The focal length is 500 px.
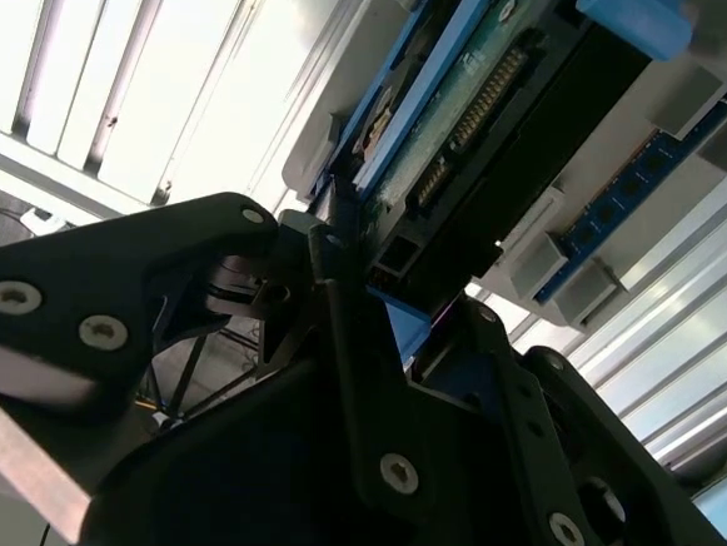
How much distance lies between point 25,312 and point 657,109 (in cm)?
27.8

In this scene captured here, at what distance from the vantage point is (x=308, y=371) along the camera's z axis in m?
0.084

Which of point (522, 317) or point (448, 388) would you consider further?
point (522, 317)

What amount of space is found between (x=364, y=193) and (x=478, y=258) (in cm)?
4.8

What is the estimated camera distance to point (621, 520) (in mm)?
94

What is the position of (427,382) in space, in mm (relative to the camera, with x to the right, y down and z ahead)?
(16, 27, 124)

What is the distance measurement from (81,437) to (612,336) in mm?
345

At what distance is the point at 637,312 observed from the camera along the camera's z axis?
0.328m

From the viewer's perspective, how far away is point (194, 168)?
0.899ft

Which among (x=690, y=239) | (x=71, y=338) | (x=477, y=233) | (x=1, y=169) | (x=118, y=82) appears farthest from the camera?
(x=690, y=239)

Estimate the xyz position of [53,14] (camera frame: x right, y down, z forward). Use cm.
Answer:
(-15.0, -12.5, 23.0)

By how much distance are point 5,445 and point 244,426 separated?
2.9cm

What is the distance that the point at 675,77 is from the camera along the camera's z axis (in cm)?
23.8

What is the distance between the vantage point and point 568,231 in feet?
0.923

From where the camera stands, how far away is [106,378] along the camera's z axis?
62 millimetres

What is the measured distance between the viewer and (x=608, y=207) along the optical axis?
26.2cm

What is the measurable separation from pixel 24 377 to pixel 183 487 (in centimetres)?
2.4

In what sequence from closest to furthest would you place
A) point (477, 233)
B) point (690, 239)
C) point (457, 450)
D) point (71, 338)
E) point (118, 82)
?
point (71, 338)
point (457, 450)
point (477, 233)
point (118, 82)
point (690, 239)

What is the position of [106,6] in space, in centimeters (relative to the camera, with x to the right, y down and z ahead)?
(-12.2, -12.7, 22.8)

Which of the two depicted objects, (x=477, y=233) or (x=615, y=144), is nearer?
(x=477, y=233)

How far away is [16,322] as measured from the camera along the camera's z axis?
0.201 feet

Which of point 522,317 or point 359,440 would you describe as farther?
point 522,317

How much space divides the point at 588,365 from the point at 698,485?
6.63 inches
